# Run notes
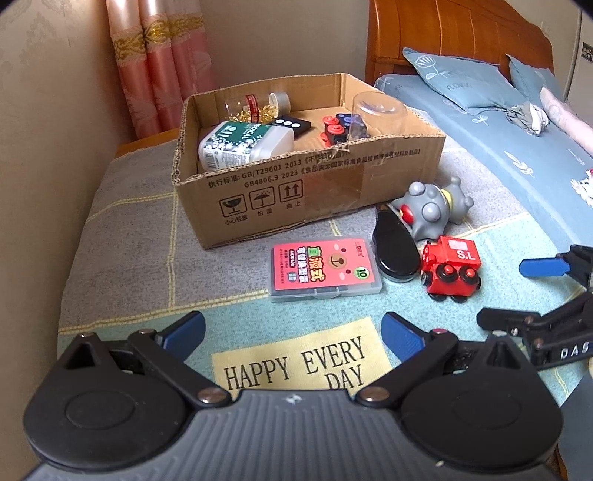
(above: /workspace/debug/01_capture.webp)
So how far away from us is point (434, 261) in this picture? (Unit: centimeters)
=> 19.6 centimetres, roughly.
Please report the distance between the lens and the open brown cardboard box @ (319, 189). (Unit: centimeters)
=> It's roughly 23.0 centimetres from the lens.
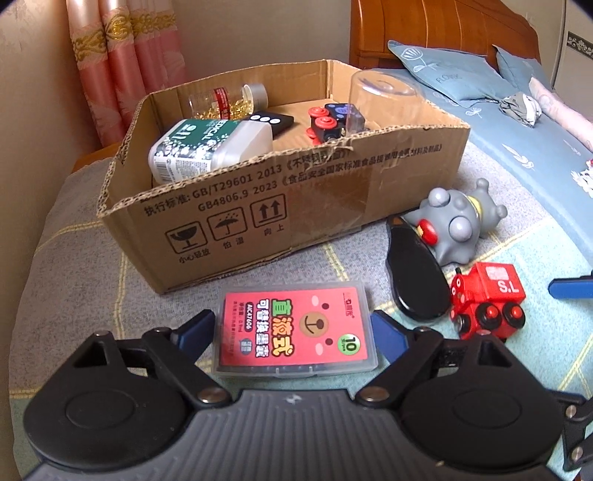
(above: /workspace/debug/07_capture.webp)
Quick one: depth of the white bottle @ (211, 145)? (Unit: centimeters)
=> Depth: 17.7 centimetres.
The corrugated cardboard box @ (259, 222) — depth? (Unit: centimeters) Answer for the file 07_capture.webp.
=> About 15.6 centimetres.
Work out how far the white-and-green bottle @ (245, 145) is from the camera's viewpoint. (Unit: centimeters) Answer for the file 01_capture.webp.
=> I'd say 24.6 centimetres.
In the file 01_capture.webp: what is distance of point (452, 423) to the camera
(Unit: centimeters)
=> 4.1 centimetres, roughly.
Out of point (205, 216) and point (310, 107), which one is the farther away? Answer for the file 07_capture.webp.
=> The farther one is point (310, 107).
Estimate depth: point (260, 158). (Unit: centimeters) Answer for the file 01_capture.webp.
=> It's about 24.0 centimetres away.
